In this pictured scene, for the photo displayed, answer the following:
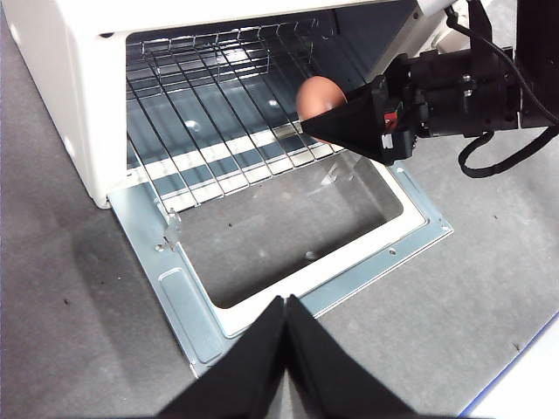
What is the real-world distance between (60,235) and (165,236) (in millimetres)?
84

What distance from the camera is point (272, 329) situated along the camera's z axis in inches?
3.80

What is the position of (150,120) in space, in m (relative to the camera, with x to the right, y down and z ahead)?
(-0.132, -0.088, 0.388)

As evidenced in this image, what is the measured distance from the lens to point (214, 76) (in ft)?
1.407

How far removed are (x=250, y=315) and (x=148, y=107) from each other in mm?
226

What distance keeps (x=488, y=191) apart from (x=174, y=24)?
1.531 ft

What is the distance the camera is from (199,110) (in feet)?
1.339

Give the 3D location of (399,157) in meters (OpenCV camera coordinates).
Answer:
(0.091, -0.042, 0.318)

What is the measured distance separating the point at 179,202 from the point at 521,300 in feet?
1.289

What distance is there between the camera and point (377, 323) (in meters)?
0.384

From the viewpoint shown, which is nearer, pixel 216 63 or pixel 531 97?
pixel 531 97

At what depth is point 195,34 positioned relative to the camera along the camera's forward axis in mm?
414

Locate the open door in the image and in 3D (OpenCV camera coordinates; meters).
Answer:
(200, 331), at (-0.066, 0.094, 0.308)

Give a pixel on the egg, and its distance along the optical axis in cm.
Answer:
(317,94), 35.2 cm

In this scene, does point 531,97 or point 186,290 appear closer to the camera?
point 531,97

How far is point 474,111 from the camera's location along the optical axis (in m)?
0.284

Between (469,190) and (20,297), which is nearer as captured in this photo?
(20,297)

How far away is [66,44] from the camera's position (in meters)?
0.189

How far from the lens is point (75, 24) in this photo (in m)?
0.176
